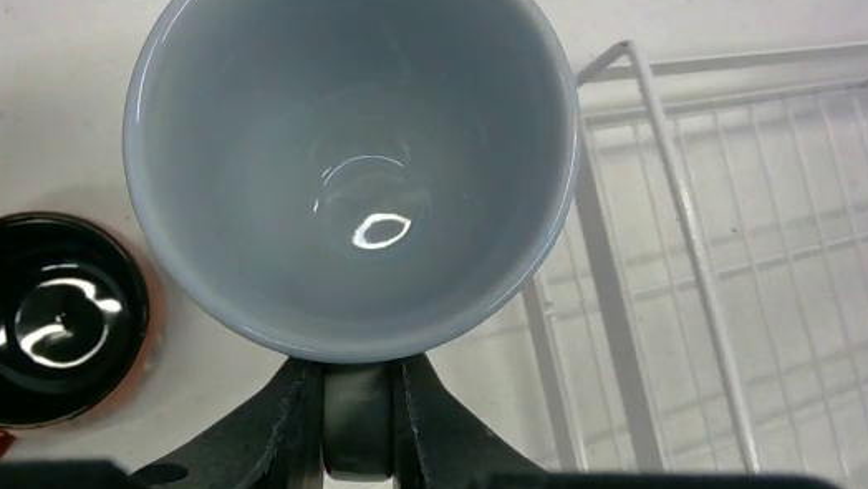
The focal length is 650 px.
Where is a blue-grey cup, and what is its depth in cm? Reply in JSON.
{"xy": [353, 146], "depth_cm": 16.0}
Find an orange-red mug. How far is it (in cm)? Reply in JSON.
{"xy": [37, 314], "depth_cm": 25.7}
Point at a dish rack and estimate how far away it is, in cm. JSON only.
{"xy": [799, 272], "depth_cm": 40.1}
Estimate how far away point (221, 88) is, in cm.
13.4
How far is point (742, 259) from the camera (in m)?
0.39
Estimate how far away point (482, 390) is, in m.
0.32
